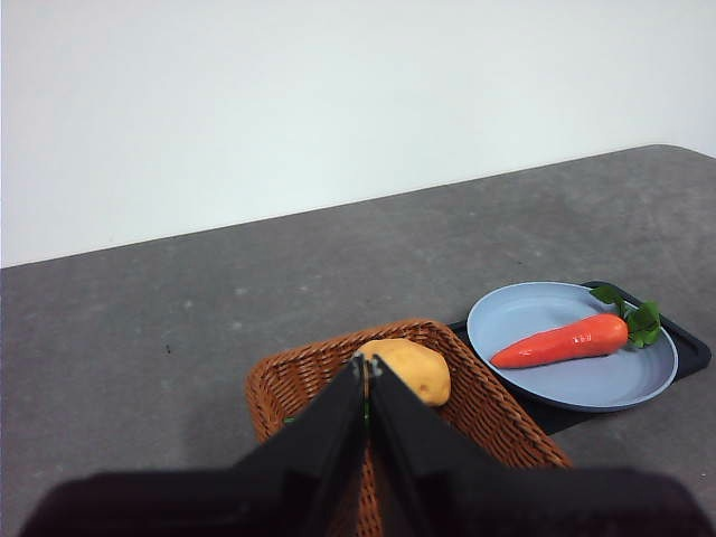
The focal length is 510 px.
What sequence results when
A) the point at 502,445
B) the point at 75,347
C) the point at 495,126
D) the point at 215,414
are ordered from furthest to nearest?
the point at 495,126 > the point at 75,347 > the point at 215,414 > the point at 502,445

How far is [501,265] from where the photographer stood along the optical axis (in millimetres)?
694

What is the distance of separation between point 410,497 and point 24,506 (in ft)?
1.498

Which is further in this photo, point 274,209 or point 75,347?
point 274,209

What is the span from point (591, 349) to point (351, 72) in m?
0.528

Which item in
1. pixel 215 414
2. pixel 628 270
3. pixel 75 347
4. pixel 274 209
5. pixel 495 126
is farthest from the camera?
pixel 495 126

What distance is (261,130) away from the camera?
767 millimetres

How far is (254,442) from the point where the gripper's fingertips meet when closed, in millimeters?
357

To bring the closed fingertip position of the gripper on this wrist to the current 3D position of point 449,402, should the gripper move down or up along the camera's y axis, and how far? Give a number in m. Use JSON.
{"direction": "down", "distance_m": 0.092}

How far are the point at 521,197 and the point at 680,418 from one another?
1.615 feet

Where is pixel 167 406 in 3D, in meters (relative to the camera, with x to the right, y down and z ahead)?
(-0.191, 0.132, 0.489)

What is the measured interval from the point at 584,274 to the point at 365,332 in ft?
1.148

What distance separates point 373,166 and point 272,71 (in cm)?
22.7

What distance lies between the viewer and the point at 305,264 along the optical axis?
2.320 ft

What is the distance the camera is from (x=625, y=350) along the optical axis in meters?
0.525

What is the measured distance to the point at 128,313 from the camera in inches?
24.33

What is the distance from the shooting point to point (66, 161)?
2.251 feet

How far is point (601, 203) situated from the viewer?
85.2 centimetres

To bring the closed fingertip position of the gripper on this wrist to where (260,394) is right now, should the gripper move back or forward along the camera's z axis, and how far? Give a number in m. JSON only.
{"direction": "forward", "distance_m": 0.280}

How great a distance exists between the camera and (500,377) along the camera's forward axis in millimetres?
485

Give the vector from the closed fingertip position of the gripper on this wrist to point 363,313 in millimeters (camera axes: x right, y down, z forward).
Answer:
(-4, 27, 476)

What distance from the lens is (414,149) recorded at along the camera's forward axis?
0.882m

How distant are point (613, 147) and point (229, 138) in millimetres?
775

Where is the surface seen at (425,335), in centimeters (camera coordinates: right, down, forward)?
(5.7, 6.3, 48.7)

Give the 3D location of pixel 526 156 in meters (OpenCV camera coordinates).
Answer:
(0.309, -0.219, 0.984)

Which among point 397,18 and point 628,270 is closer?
point 628,270

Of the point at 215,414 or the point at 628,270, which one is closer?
the point at 215,414
